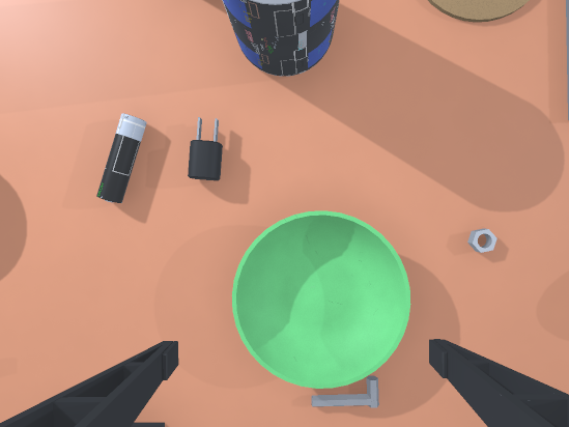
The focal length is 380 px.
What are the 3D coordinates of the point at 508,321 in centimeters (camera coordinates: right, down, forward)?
(17.1, 8.3, 28.8)

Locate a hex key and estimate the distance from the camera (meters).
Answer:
(351, 398), 0.287 meters

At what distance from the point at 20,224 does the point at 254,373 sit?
0.22 metres

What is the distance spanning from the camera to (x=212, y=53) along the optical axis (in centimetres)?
29.5

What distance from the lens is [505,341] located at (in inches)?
11.35

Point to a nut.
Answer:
(488, 244)

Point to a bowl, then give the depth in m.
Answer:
(321, 300), 0.290 m

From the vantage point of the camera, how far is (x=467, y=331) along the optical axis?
0.29 m

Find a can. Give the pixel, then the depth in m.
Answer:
[281,12], 0.196 m

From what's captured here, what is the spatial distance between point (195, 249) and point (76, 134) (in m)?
0.13

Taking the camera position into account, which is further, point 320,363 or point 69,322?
point 69,322

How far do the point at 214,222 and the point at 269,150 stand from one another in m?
0.07

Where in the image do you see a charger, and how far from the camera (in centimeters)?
(205, 155), 27.6 centimeters

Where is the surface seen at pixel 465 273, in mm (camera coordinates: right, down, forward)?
(139, 46, 289)

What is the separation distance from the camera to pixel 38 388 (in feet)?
1.00

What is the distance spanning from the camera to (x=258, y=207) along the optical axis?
11.62 inches

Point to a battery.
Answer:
(121,159)

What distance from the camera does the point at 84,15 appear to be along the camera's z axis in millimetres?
299

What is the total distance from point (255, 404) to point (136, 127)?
0.754 feet

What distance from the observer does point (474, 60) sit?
287 mm

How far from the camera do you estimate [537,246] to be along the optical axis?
0.940 ft
